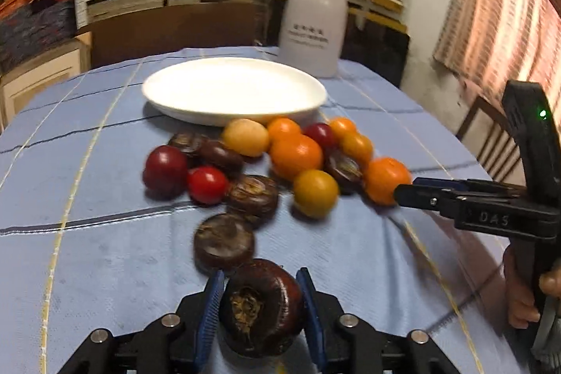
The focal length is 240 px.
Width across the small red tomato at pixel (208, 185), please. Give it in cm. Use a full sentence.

Width-wise, the small red tomato at pixel (208, 185) comes in at 3.1 cm.

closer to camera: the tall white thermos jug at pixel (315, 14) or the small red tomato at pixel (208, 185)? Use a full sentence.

Measured from the camera, the closer of the tall white thermos jug at pixel (315, 14) and the small red tomato at pixel (208, 185) is the small red tomato.

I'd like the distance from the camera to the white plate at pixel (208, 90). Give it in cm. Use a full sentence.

The camera sees the white plate at pixel (208, 90) at a depth of 33.2 cm.

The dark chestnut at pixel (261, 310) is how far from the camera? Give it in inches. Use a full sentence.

The dark chestnut at pixel (261, 310) appears at a camera distance of 3.7 in.

